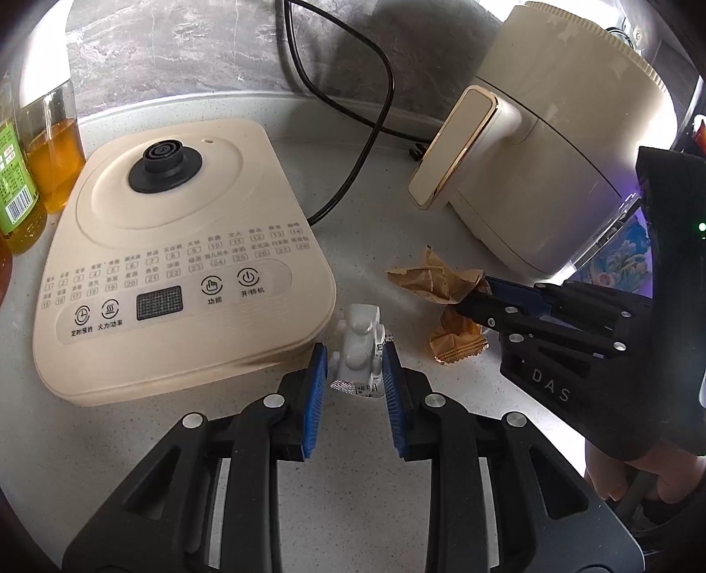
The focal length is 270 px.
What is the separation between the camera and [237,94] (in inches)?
7.88

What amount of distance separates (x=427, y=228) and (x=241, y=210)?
6.49 inches

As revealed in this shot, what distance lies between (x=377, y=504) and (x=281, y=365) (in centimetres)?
9.1

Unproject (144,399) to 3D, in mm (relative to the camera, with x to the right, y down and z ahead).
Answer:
(-104, 58, 98)

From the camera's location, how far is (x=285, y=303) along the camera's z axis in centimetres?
12.3

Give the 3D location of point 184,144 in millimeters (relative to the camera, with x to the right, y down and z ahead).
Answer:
(-135, -114, 169)

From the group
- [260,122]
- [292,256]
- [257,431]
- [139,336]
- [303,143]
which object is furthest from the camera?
[303,143]

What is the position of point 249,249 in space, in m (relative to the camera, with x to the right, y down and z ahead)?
(-0.052, -0.018, 0.132)

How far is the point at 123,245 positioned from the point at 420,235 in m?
0.224

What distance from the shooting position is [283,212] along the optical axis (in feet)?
0.504

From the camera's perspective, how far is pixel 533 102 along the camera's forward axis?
14.5 centimetres

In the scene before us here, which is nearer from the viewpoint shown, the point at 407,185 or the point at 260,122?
the point at 260,122

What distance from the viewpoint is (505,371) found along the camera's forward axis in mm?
110

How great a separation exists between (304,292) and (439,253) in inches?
5.60

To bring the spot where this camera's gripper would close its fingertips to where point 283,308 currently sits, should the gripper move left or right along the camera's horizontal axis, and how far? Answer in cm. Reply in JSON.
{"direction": "left", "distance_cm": 3.1}

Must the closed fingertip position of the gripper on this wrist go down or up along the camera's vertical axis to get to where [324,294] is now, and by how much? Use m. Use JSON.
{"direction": "up", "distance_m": 0.030}

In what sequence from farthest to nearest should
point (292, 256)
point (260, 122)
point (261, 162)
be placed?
point (260, 122)
point (261, 162)
point (292, 256)

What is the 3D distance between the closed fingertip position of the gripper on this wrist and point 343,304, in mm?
43

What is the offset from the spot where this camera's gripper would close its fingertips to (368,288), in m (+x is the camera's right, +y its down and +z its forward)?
(0.012, -0.033, 0.051)

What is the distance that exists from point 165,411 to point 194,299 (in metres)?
0.060

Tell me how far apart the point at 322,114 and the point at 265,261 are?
20.6cm

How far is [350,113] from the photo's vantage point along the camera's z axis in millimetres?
250

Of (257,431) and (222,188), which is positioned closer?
(257,431)

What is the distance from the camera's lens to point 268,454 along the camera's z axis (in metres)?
0.054

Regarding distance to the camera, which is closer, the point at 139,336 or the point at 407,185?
the point at 139,336

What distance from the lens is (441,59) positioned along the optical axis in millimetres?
225

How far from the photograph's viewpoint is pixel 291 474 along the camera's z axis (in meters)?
0.104
